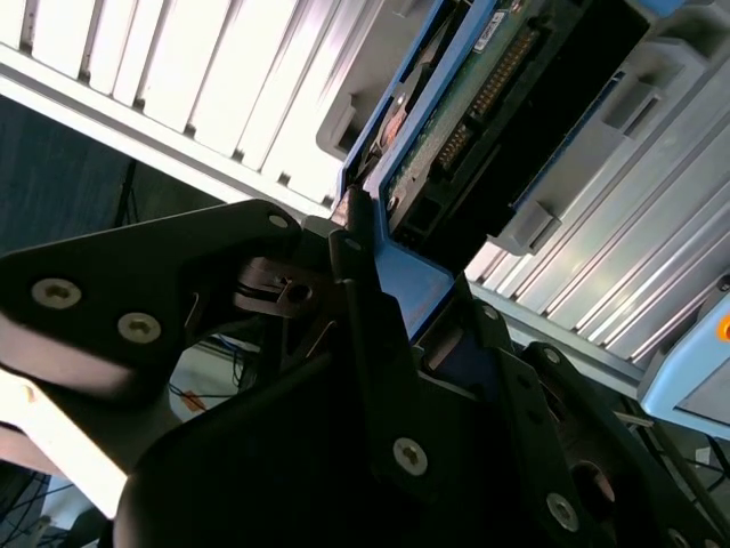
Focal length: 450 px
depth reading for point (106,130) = 34.2cm
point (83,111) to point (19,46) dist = 5.3cm
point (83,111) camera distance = 33.8cm
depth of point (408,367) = 8.3cm
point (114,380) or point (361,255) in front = Point (114,380)
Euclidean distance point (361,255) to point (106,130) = 31.9cm
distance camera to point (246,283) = 10.4cm
